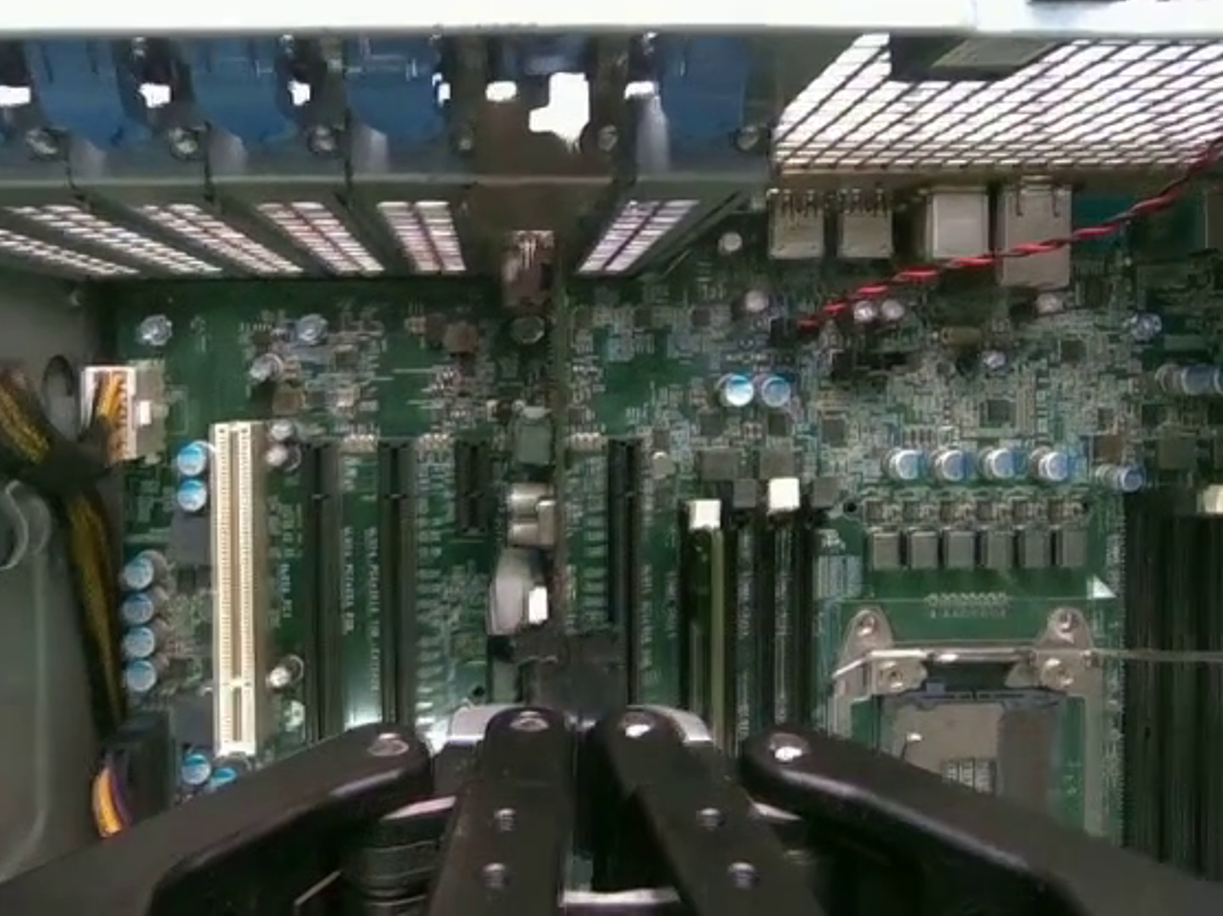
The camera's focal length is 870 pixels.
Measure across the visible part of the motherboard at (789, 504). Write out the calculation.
Real span ≈ 28.0 cm
Edges: (127, 475), (1149, 521)
Span in the image = sqrt((1149 - 127)^2 + (521 - 475)^2) = 1023 px
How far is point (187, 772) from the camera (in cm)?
22.9
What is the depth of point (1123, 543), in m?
0.24
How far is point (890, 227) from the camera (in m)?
0.22
